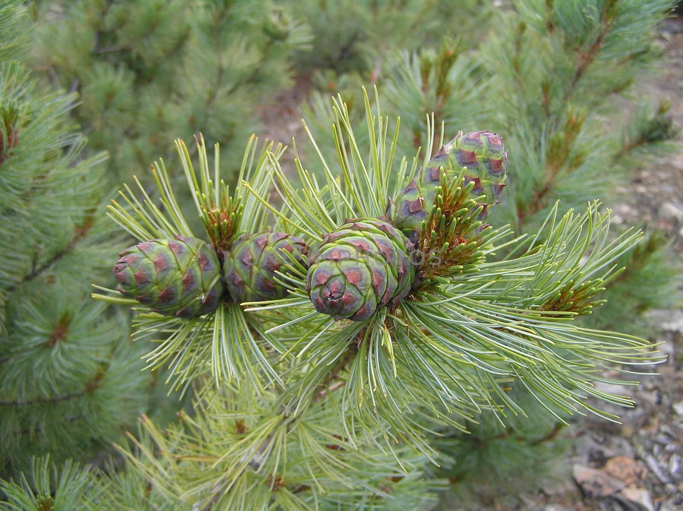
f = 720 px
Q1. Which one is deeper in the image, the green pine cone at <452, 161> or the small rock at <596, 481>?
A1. small rock

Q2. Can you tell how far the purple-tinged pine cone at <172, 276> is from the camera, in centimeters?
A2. 28.0

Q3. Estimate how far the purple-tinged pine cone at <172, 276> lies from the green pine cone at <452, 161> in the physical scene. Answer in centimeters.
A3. 11.6

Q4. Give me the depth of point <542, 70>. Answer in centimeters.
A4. 53.7

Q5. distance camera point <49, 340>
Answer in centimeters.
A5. 46.1

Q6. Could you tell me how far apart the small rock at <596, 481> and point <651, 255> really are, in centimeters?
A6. 24.3

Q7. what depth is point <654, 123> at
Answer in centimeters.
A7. 65.1

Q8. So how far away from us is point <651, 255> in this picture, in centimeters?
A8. 58.7

